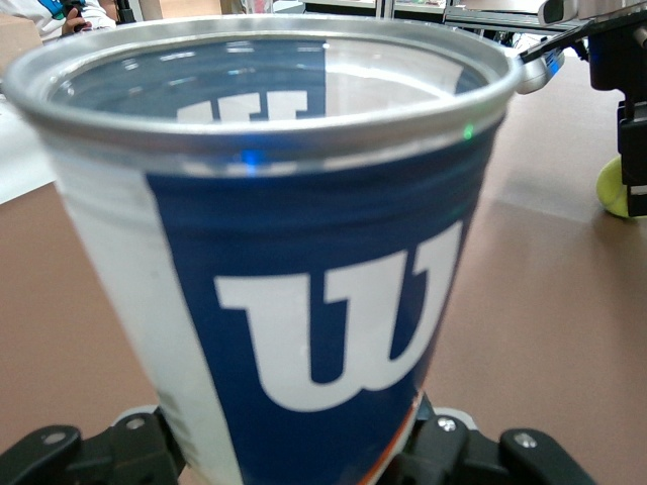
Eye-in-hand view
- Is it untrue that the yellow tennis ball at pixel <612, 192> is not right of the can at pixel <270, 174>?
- yes
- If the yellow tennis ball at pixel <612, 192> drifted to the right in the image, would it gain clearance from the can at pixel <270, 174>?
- yes
